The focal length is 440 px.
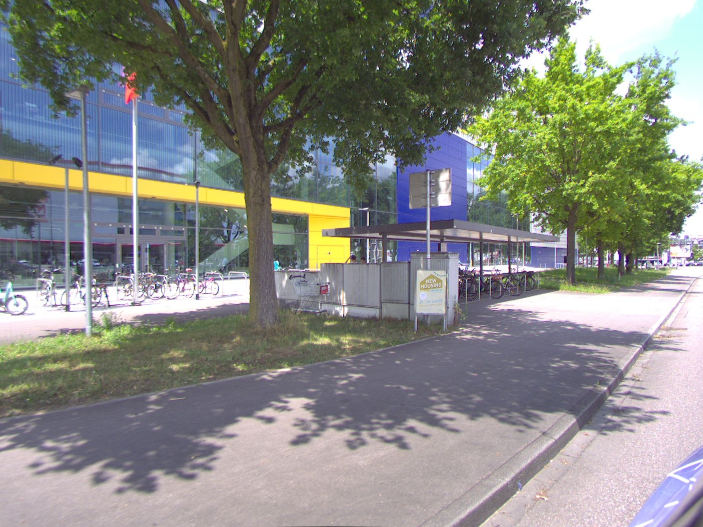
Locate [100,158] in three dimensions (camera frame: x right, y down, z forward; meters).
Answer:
(-11.62, -4.66, 19.62)

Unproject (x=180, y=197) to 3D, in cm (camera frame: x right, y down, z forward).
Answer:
(-918, -340, 2301)

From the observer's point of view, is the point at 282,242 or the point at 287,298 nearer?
the point at 287,298

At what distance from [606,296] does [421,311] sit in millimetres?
14006

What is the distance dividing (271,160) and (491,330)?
214 inches

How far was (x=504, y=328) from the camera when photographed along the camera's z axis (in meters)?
9.42

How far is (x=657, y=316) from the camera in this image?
12.3 m

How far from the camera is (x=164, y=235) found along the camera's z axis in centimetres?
2335

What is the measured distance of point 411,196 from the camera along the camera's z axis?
966 centimetres

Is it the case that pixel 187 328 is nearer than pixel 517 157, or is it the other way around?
pixel 187 328

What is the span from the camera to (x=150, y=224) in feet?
74.3

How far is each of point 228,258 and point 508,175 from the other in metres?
31.4

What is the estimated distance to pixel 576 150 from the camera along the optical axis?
2863 centimetres

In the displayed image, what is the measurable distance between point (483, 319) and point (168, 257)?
18.4 meters

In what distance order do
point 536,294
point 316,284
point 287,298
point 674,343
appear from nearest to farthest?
point 674,343, point 316,284, point 287,298, point 536,294

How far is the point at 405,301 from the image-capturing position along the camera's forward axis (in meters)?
10.6

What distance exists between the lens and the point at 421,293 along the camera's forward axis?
9.01 m

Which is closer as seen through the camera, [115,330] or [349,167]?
[115,330]

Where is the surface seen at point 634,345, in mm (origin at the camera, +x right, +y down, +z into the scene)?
(4934, 1386, 7863)

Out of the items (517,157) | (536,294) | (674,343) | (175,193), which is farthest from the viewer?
(517,157)

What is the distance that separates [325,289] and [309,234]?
21305 mm

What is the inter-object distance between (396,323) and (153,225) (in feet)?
57.6

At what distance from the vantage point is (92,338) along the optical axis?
7.98 metres
